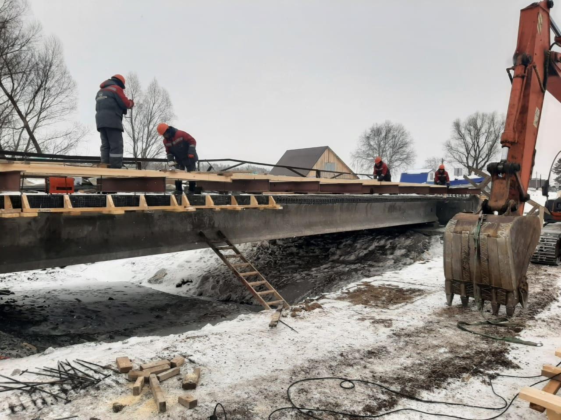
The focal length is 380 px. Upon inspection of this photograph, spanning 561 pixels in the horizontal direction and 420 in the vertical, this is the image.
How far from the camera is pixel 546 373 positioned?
3938 millimetres

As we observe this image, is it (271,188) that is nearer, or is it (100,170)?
(100,170)

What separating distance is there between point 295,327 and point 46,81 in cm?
2693

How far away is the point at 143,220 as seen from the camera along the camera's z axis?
7652 mm

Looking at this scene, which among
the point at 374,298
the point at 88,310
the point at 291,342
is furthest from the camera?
the point at 88,310

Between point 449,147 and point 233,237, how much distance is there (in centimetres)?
6281

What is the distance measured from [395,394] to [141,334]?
5.89m

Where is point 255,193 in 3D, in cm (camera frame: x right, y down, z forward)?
(-66, -45, 998)

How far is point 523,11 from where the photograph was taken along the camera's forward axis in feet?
22.6

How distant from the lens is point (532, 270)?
377 inches

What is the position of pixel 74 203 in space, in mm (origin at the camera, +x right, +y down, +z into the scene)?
(-3134, -103, 5730)

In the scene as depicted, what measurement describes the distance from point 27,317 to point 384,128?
63055 mm

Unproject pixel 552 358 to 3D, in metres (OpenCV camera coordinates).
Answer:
(3.38, 1.85, 4.68)

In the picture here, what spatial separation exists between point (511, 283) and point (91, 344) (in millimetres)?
6272

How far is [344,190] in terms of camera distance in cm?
1193

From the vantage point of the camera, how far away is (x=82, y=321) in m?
8.53

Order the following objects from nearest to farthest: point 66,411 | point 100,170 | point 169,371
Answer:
1. point 66,411
2. point 169,371
3. point 100,170

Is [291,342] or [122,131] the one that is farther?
[122,131]

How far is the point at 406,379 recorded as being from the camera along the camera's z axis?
13.5 feet

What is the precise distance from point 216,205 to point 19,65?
21.7 m

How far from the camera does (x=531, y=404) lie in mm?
3283

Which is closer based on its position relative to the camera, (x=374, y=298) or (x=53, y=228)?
(x=53, y=228)

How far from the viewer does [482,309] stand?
608cm
